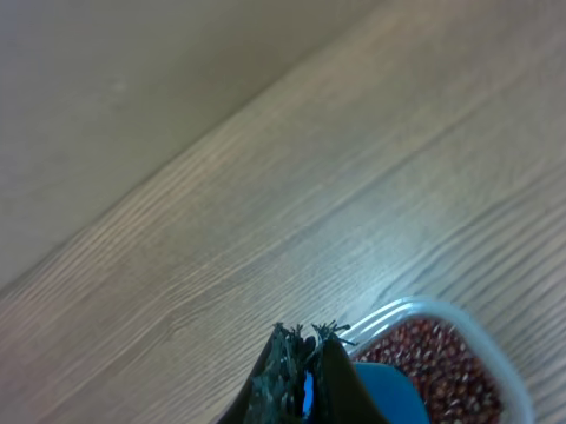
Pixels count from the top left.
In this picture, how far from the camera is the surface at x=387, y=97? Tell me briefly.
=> Close to 38.4 centimetres.
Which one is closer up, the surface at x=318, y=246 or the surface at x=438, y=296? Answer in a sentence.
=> The surface at x=438, y=296 is closer.
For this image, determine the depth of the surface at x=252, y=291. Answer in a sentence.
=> I'd estimate 37.4 centimetres.
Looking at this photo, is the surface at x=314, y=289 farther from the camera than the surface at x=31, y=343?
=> no
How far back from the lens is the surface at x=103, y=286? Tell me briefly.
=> Around 43.5 centimetres.
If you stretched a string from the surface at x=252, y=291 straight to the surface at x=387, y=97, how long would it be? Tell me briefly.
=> Somewhere around 23.8 centimetres.
